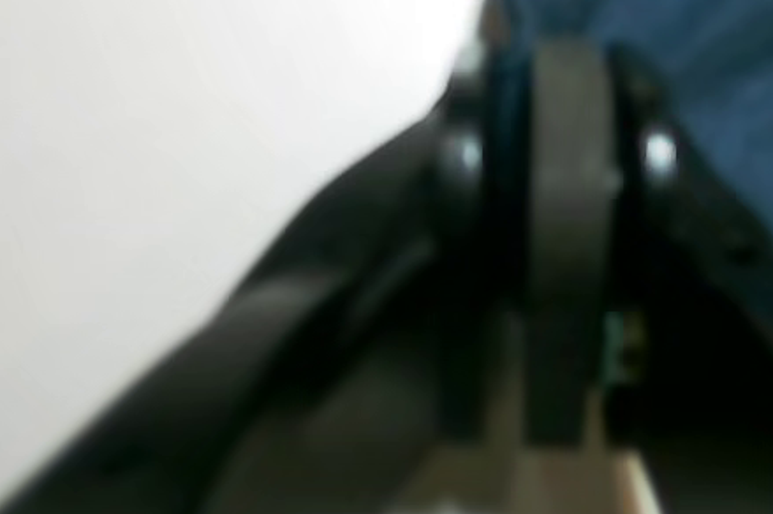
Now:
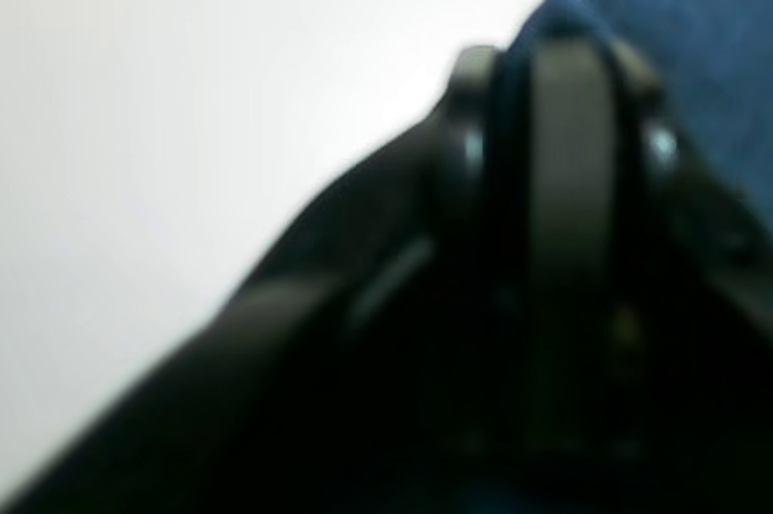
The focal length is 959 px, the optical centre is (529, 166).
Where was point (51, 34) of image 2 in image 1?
out of view
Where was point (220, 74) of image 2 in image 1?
out of view
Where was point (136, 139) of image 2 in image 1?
out of view
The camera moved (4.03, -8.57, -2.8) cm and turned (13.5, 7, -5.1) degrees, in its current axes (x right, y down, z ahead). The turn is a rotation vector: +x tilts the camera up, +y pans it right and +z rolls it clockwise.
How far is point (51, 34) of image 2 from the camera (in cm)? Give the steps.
In image 1: out of view, so can't triangulate
Depth by eye ≈ 20.1 cm
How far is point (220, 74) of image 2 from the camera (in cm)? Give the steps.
In image 1: out of view, so can't triangulate
Depth by eye ≈ 20.6 cm
